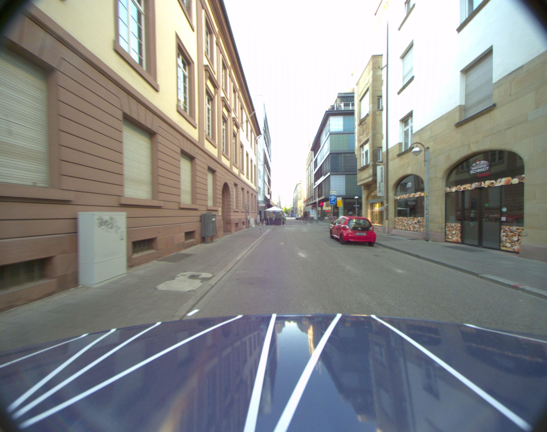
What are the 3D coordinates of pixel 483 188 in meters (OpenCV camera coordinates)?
(7.75, -1.09, 7.12)

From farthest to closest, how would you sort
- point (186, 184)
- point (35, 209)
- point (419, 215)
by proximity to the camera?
point (419, 215) > point (186, 184) > point (35, 209)

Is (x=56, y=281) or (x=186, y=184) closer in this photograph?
(x=56, y=281)

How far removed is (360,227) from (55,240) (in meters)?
11.0

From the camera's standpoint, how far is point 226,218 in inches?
576

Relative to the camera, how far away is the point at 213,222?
9529 mm

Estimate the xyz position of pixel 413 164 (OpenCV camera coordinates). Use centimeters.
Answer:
(773, -300, 1069)

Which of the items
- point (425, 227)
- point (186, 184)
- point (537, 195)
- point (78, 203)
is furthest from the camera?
point (425, 227)

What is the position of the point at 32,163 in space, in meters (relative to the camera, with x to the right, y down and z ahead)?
(-4.19, -0.94, 3.32)

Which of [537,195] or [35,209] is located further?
[537,195]

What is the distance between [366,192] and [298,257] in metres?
12.7

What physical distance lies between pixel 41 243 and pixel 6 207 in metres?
0.72

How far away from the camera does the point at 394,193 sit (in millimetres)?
12880

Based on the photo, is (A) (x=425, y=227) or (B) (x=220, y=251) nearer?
(B) (x=220, y=251)

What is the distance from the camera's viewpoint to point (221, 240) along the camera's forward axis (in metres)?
11.3

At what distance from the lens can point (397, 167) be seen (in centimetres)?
1222

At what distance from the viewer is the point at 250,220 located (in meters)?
22.4

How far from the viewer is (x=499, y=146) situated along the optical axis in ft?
21.0

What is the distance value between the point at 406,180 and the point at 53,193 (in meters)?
15.6

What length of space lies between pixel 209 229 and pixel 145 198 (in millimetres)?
3515

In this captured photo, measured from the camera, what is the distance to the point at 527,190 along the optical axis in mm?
5685

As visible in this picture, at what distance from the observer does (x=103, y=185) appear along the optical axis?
437 cm

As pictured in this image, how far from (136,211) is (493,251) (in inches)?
464
